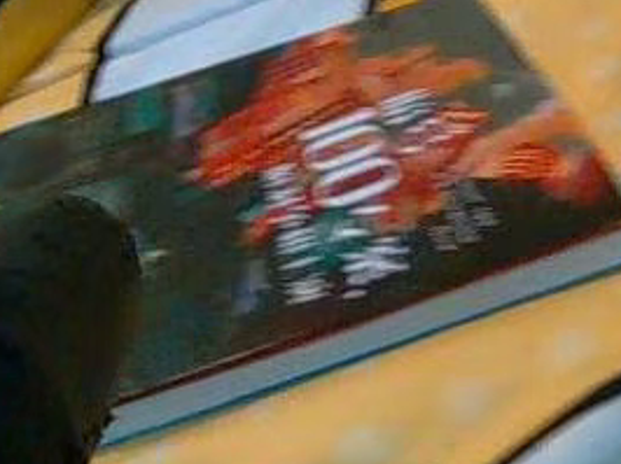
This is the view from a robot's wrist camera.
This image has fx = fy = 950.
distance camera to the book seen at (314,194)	287 mm
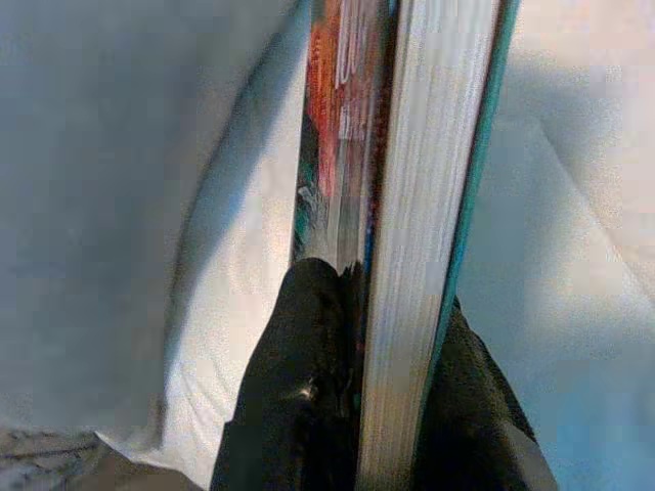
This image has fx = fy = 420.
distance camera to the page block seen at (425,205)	57 mm
